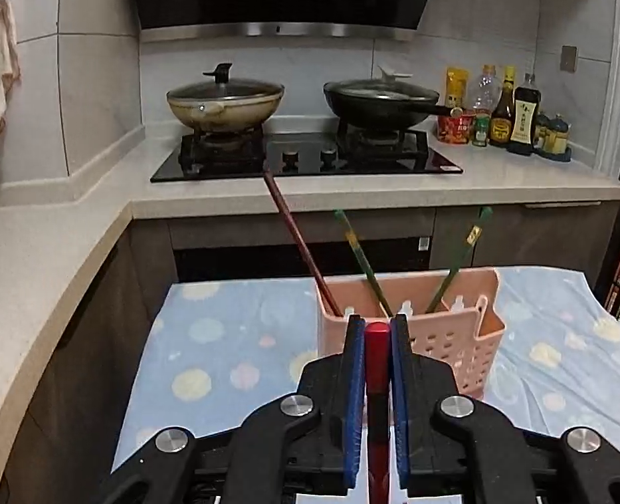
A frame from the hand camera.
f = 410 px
How far away does the surface at x=294, y=57 sit from the point where this was shot (cm)?
It's about 122.0 cm away.
depth check: the surface at x=577, y=308 vs the surface at x=615, y=252, which is farther
the surface at x=615, y=252
Compute the norm of the vector from the surface at x=367, y=205 to the surface at x=294, y=57. In cm, please.
Around 66.7 cm.
Camera-to-surface at x=257, y=25 range (cm)?
Estimated at 110.7 cm.
